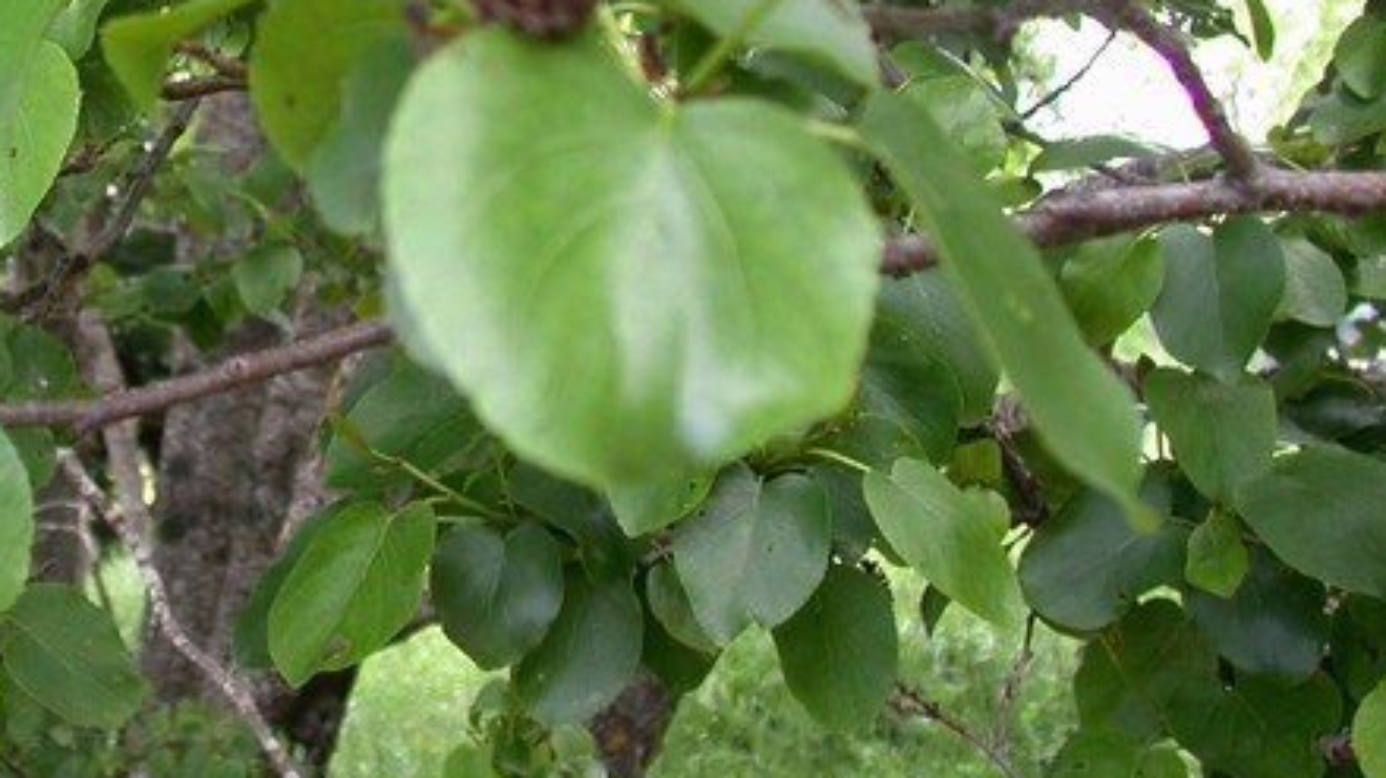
Input: Looking at this photo, what's the depth of the surface at (559, 215)? Use a full sentence.
Output: The surface at (559, 215) lies at roughly 17.6 inches from the camera.
Input: Camera distance of the green leaf seen at (625, 263)? Use a full sentence.
Output: Measured from the camera, the green leaf seen at (625, 263) is 17.6 inches away.
Input: What is the direct line distance between the surface at (596, 603) and the green leaf seen at (625, 263)? Use a full sentence.
Output: The green leaf seen at (625, 263) lies at a distance from the surface at (596, 603) of about 13.2 inches.
